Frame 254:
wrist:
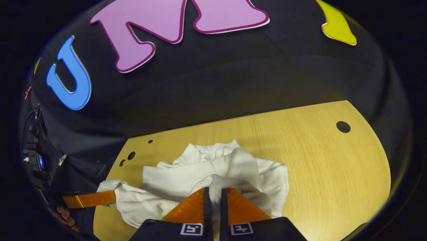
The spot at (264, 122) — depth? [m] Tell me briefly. The depth is 0.405 meters.
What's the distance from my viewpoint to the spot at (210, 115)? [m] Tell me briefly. About 0.448 meters from the camera.
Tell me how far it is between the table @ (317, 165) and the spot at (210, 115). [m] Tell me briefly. Approximately 0.367 meters.
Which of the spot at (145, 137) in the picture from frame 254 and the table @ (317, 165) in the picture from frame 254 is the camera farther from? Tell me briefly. The spot at (145, 137) in the picture from frame 254, I'd say.
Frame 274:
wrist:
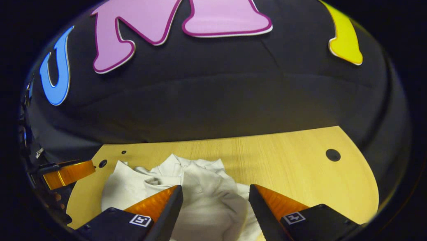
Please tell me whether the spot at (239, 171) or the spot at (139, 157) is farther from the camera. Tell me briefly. the spot at (139, 157)
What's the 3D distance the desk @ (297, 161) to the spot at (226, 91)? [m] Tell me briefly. Best guess: 0.262 meters.
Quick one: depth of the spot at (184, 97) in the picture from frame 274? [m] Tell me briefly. The depth is 0.287 meters.
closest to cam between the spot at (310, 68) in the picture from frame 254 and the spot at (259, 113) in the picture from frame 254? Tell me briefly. The closer one is the spot at (310, 68) in the picture from frame 254.
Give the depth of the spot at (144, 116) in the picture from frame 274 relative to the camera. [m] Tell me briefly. Around 0.329 meters.
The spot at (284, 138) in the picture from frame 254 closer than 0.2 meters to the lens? no
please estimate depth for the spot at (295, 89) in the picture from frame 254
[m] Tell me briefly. I'd estimate 0.332 meters.
